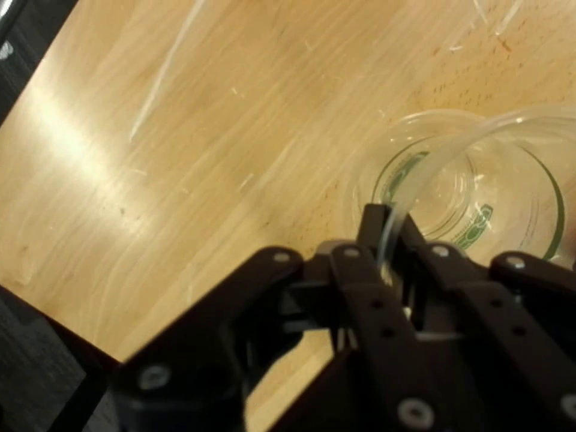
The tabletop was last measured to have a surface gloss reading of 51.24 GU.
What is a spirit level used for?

It is used to check whether a surface is perfectly horizontal or vertical.

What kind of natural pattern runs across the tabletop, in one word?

Grain

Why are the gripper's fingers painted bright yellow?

The gripper's fingers are actually black, not yellow.

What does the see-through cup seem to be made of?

It looks like it is made of clear plastic.

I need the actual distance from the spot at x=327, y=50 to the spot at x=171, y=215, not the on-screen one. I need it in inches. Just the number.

6.1

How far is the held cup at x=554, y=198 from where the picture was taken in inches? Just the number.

11.1

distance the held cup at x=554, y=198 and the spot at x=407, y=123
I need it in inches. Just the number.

4.3

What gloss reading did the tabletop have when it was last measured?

51.24 GU

